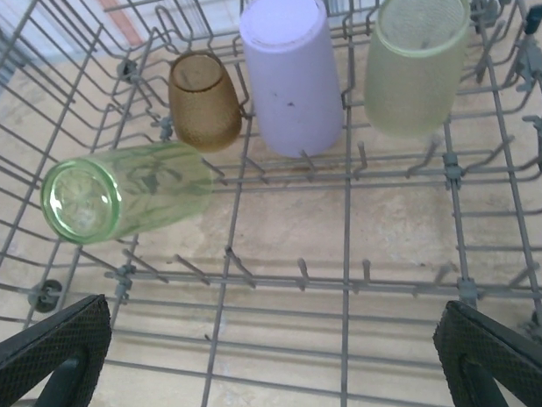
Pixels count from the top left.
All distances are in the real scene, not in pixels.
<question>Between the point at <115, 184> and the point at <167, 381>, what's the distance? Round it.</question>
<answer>0.20 meters</answer>
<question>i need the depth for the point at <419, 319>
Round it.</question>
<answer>0.29 meters</answer>
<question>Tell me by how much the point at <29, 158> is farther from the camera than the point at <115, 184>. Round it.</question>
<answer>0.30 meters</answer>
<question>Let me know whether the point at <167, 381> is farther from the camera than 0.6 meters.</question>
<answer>no</answer>
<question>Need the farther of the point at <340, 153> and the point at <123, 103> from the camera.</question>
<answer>the point at <123, 103></answer>
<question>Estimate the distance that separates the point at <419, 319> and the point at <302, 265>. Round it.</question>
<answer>0.11 meters</answer>
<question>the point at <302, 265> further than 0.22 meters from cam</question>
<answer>yes</answer>
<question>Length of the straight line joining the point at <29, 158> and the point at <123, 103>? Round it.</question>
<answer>0.17 meters</answer>
